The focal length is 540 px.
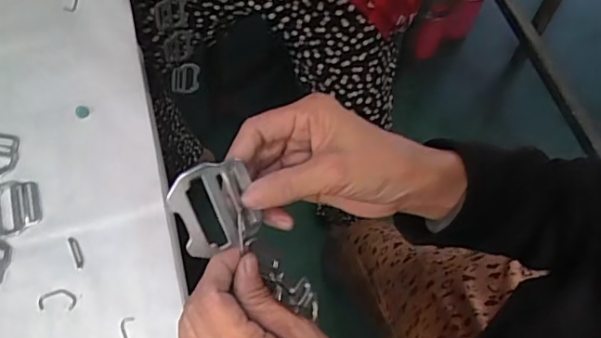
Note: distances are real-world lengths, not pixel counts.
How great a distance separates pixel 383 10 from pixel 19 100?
50.5cm

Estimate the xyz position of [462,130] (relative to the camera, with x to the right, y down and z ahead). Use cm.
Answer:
(51.7, -12.3, 178.8)

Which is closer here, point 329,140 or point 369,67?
point 329,140

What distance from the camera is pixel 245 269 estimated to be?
0.300m

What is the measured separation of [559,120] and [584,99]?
0.092 m

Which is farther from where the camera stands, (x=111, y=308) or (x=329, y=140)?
(x=111, y=308)

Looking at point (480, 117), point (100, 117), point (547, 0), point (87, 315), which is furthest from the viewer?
point (480, 117)

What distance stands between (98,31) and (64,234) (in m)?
0.255

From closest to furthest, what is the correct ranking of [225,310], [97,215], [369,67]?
[225,310]
[97,215]
[369,67]

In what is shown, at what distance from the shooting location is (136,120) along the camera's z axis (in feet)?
1.794

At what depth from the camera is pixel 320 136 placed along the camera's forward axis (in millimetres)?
318

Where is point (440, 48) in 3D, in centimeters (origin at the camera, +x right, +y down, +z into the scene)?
(39.8, -34.2, 158.7)

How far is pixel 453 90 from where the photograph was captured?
1.715m

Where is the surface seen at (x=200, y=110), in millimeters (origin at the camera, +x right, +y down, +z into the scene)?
(-227, -131, 1218)

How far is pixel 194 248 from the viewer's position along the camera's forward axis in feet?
1.009

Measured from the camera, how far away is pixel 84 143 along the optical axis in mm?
546

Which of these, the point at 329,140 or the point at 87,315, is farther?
the point at 87,315

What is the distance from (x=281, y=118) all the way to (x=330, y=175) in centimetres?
4.5

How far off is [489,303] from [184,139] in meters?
0.756

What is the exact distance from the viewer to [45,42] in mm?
611

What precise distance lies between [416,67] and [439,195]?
1.316m

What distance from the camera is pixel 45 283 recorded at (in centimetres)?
46.9

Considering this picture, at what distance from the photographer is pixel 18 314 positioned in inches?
17.88
